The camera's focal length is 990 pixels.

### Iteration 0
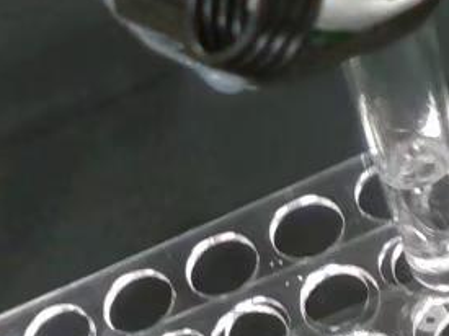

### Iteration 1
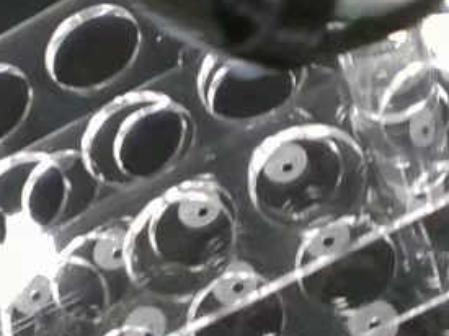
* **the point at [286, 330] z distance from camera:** 0.225 meters
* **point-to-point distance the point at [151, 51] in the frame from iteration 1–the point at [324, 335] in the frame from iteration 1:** 0.073 meters
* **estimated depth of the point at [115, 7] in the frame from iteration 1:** 0.199 meters
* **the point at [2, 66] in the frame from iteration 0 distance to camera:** 0.457 meters
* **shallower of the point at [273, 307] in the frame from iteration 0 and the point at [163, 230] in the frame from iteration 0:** the point at [273, 307] in the frame from iteration 0
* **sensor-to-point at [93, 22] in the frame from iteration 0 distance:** 0.456 meters
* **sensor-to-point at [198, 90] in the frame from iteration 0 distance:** 0.408 meters
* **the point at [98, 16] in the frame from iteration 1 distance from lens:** 0.204 meters
